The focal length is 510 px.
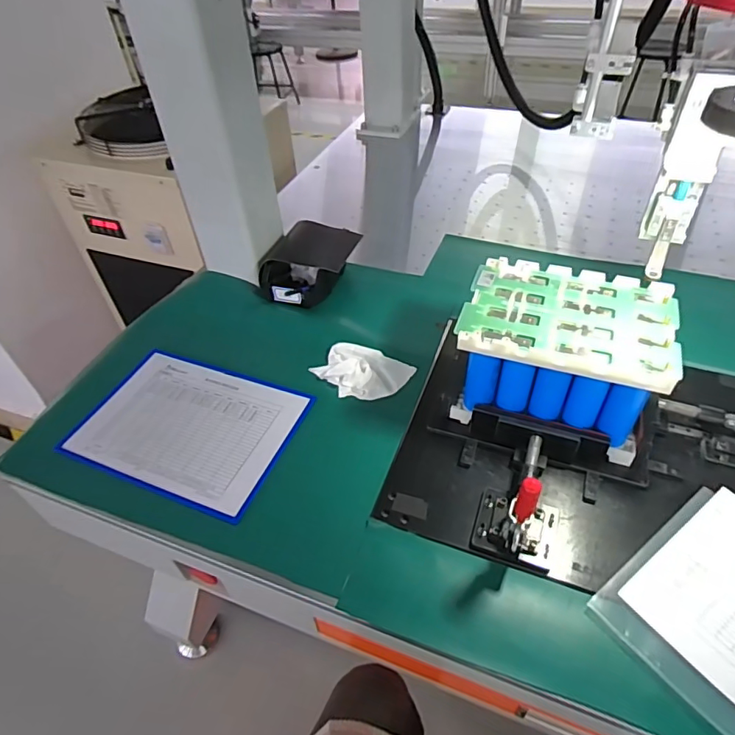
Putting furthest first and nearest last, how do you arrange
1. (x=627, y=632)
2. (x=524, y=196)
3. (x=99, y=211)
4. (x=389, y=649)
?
(x=99, y=211), (x=524, y=196), (x=389, y=649), (x=627, y=632)

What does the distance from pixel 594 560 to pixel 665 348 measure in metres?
0.252

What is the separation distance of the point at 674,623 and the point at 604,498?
5.70 inches

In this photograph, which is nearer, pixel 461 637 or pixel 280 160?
pixel 461 637

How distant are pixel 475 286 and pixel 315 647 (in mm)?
1023

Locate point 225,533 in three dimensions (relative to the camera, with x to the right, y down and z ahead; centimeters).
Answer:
(-17.5, 20.5, 62.4)

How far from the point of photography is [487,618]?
1.798ft

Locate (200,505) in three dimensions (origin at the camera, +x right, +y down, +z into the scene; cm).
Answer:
(-20.7, 17.1, 62.7)

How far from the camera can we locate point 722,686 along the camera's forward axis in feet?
1.571

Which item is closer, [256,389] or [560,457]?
[560,457]

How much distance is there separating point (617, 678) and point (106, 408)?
0.731 metres

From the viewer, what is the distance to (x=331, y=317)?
896 millimetres

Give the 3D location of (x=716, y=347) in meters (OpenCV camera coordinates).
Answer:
(0.557, -0.031, 0.808)

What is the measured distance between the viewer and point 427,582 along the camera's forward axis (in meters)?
0.571

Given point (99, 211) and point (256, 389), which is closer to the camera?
point (256, 389)

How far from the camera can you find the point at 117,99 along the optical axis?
1.315m

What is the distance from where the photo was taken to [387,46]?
1308mm

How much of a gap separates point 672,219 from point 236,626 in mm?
1220

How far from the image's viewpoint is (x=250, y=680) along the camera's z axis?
1211 millimetres

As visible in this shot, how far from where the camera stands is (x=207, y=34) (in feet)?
2.209

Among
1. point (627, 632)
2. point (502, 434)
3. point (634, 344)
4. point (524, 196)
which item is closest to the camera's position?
point (627, 632)

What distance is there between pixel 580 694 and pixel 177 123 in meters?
0.902

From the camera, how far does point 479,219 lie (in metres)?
1.094
